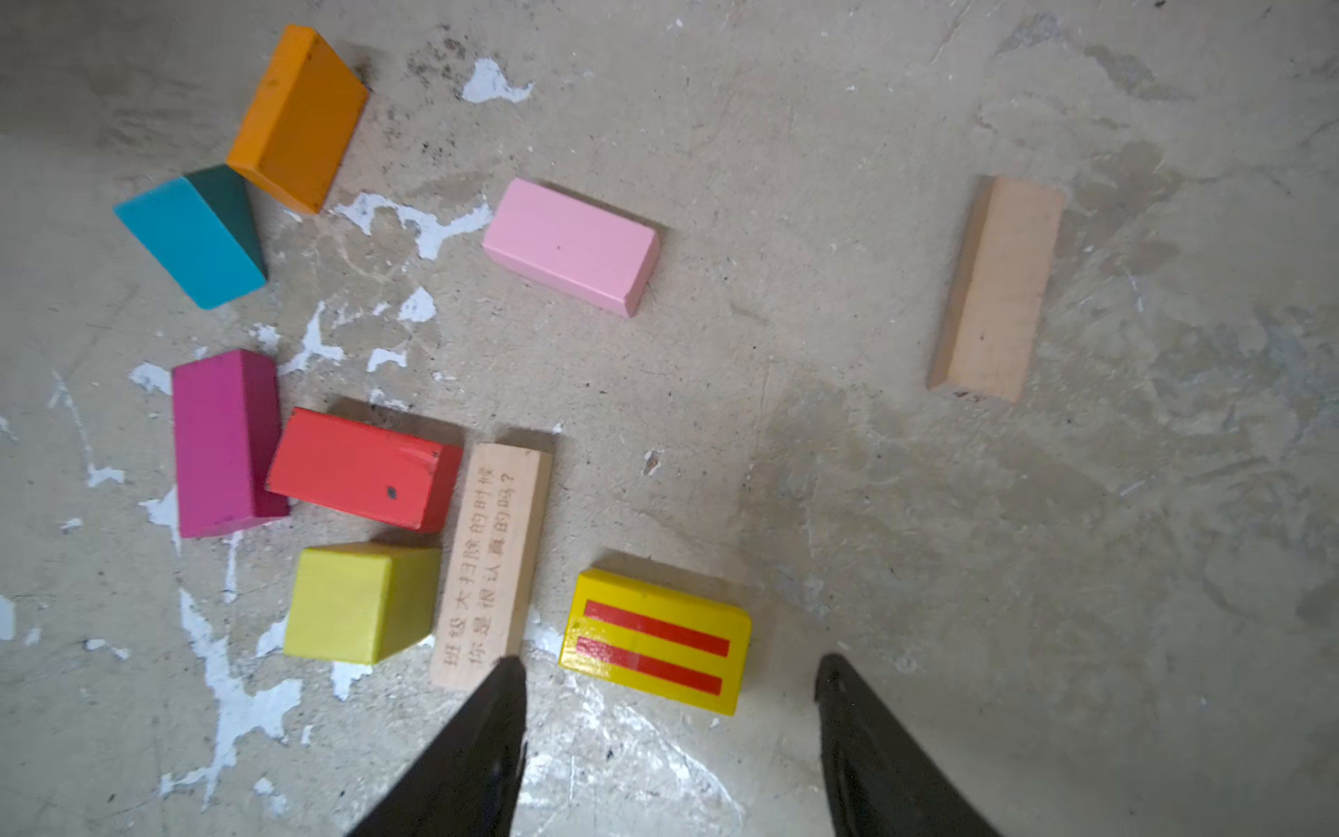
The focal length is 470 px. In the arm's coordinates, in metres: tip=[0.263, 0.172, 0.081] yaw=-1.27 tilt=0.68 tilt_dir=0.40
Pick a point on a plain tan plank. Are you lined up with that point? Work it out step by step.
Plain tan plank: pixel (996, 290)
Going straight down, the gripper lands at: (677, 624)
Offset right in the image: about 0.111 m
Offset up in the image: about 0.102 m
Image right, in the arm's axes = (cos(yaw), sin(yaw)) = (cos(-1.27), sin(-1.27)) = (0.296, -0.955)
Image up, in the arm's axes = (-sin(yaw), cos(yaw)) = (0.955, 0.296)
Move = offset right * image right + offset up * image up = 0.111 * (0.296, -0.955) + 0.102 * (0.955, 0.296) = (0.130, -0.076) m
Goal = tip + move = (0.263, 0.172) + (0.130, -0.076) = (0.393, 0.096) m
Distance to move = sqrt(0.130^2 + (-0.076)^2) = 0.151 m
Lined up (within 0.02 m)? 0.151 >= 0.02, so no
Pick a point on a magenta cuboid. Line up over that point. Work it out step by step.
Magenta cuboid: pixel (225, 442)
Going straight down, the gripper lands at: (677, 624)
Offset right in the image: about -0.161 m
Offset up in the image: about 0.057 m
Image right, in the arm's axes = (cos(yaw), sin(yaw)) = (cos(-1.27), sin(-1.27)) = (0.296, -0.955)
Image up, in the arm's axes = (-sin(yaw), cos(yaw)) = (0.955, 0.296)
Move = offset right * image right + offset up * image up = -0.161 * (0.296, -0.955) + 0.057 * (0.955, 0.296) = (0.007, 0.171) m
Goal = tip + move = (0.263, 0.172) + (0.007, 0.171) = (0.270, 0.343) m
Distance to move = sqrt(0.007^2 + 0.171^2) = 0.171 m
Already lined up (within 0.02 m)? 0.171 >= 0.02, so no
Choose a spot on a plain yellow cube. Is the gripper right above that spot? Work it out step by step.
Plain yellow cube: pixel (358, 602)
Going straight down, the gripper lands at: (677, 624)
Offset right in the image: about -0.096 m
Offset up in the image: about 0.008 m
Image right, in the arm's axes = (cos(yaw), sin(yaw)) = (cos(-1.27), sin(-1.27)) = (0.296, -0.955)
Image up, in the arm's axes = (-sin(yaw), cos(yaw)) = (0.955, 0.296)
Move = offset right * image right + offset up * image up = -0.096 * (0.296, -0.955) + 0.008 * (0.955, 0.296) = (-0.021, 0.094) m
Goal = tip + move = (0.263, 0.172) + (-0.021, 0.094) = (0.242, 0.266) m
Distance to move = sqrt((-0.021)^2 + 0.094^2) = 0.096 m
Lined up (within 0.02 m)? 0.096 >= 0.02, so no
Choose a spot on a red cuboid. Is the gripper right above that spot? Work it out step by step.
Red cuboid: pixel (363, 471)
Going straight down, the gripper lands at: (677, 624)
Offset right in the image: about -0.109 m
Offset up in the image: about 0.046 m
Image right, in the arm's axes = (cos(yaw), sin(yaw)) = (cos(-1.27), sin(-1.27)) = (0.296, -0.955)
Image up, in the arm's axes = (-sin(yaw), cos(yaw)) = (0.955, 0.296)
Move = offset right * image right + offset up * image up = -0.109 * (0.296, -0.955) + 0.046 * (0.955, 0.296) = (0.012, 0.118) m
Goal = tip + move = (0.263, 0.172) + (0.012, 0.118) = (0.275, 0.290) m
Distance to move = sqrt(0.012^2 + 0.118^2) = 0.119 m
Lined up (within 0.02 m)? 0.119 >= 0.02, so no
